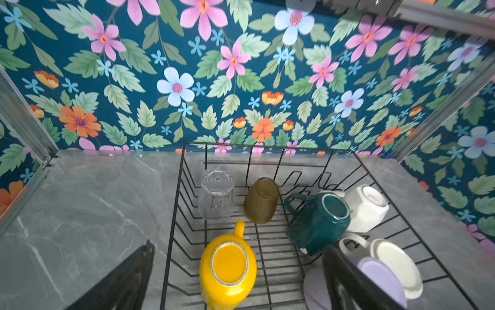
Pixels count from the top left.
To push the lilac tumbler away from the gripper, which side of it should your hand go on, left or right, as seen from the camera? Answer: Left.
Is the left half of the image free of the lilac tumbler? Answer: Yes.
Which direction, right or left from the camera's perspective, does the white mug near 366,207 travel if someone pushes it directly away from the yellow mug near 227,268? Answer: Right.
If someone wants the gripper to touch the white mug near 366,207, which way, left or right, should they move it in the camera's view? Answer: Right.
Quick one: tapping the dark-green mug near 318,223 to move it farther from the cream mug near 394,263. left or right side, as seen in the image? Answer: Right.
